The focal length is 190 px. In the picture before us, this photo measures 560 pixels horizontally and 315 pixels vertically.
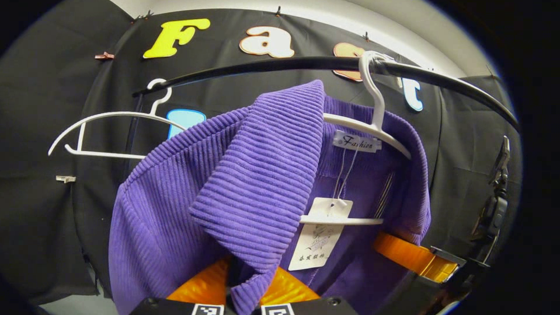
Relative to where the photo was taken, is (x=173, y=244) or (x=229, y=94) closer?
(x=173, y=244)

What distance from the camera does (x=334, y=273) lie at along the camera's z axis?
163 mm

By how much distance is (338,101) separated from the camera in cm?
15.5

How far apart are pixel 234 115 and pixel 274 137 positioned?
0.04m

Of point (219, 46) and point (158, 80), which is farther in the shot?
point (219, 46)

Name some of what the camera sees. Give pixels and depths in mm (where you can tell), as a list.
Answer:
- purple ribbed knit garment (173, 218): 96 mm
- small woven label (355, 142): 149 mm
- curved black metal rail (278, 65): 195 mm
- white plastic hanger (376, 121)
- white paper tag (320, 234): 150 mm

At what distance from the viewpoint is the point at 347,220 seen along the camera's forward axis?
0.499 ft

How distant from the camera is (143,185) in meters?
0.09

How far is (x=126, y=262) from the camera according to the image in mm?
80

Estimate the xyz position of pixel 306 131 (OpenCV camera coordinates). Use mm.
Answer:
(15, -16, 98)

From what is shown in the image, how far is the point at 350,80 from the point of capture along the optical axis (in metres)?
0.72

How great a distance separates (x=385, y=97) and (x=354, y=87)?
154 mm

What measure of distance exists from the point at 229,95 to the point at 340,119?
622mm

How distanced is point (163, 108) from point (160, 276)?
2.360ft

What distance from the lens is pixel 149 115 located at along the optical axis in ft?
0.96

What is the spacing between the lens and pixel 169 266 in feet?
0.31

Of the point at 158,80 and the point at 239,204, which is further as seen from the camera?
the point at 158,80

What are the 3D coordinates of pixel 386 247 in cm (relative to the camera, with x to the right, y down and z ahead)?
(10.8, 9.2, 13.8)
